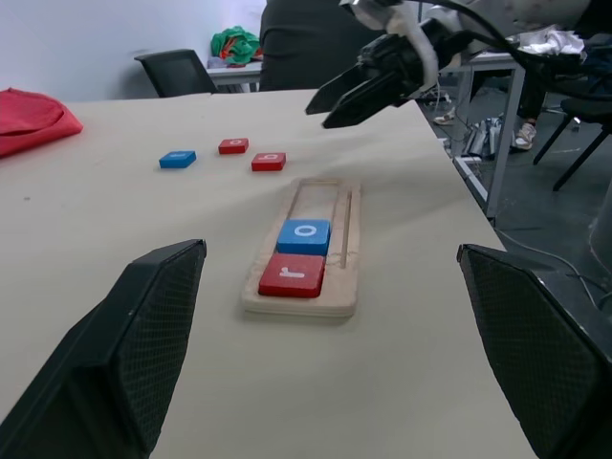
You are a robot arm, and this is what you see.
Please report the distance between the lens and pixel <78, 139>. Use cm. 52.4
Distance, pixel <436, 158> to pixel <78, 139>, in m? 0.479
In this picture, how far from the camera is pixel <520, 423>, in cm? 7.4
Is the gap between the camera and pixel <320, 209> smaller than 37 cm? Yep
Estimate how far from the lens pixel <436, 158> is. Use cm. 35.1
